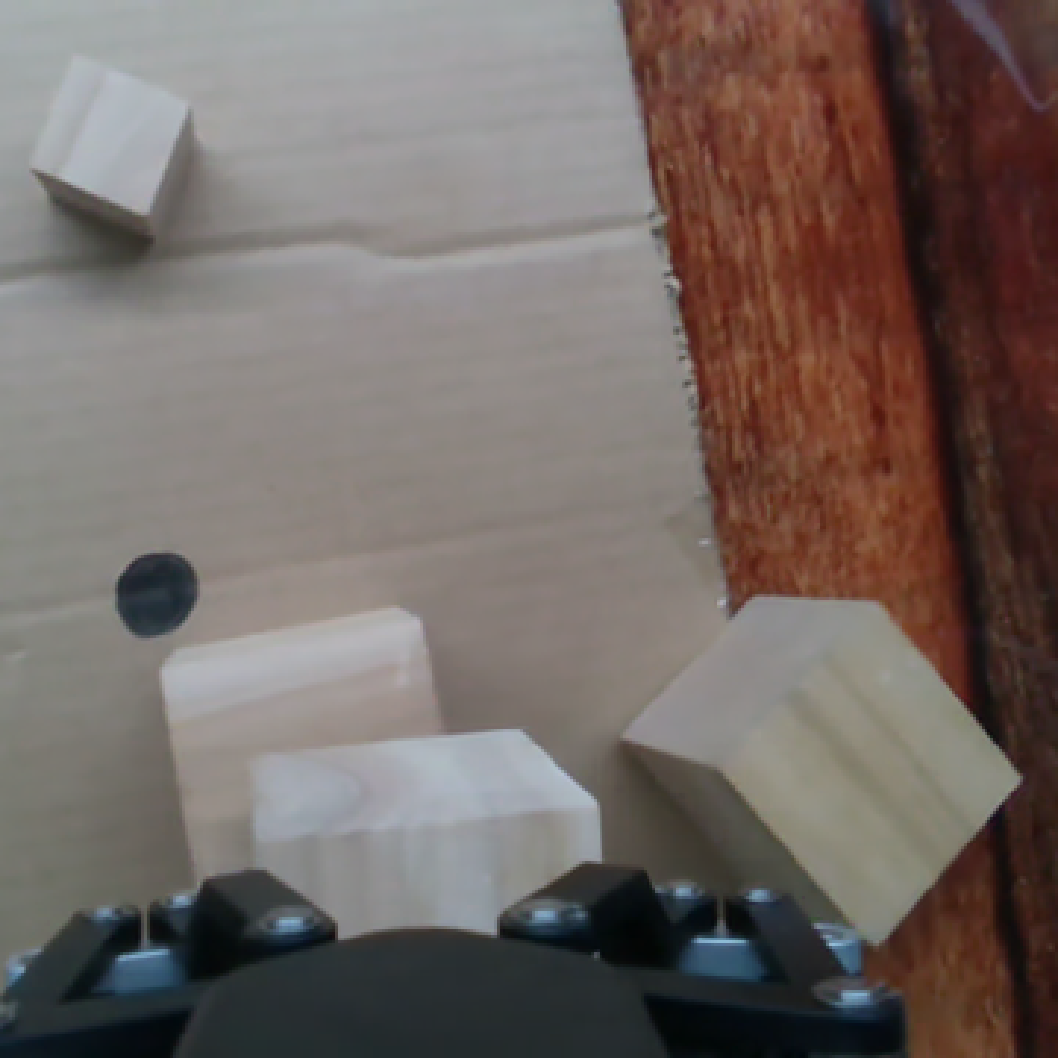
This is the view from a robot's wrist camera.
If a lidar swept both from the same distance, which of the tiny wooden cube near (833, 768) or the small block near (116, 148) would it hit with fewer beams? the small block
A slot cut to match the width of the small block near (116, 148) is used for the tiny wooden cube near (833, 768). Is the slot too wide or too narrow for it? too narrow
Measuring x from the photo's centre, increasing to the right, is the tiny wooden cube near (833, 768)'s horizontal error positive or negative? positive
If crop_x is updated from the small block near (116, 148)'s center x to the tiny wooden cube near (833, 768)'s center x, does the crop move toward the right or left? right
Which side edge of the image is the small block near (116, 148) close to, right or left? left
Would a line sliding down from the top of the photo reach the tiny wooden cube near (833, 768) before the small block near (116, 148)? no
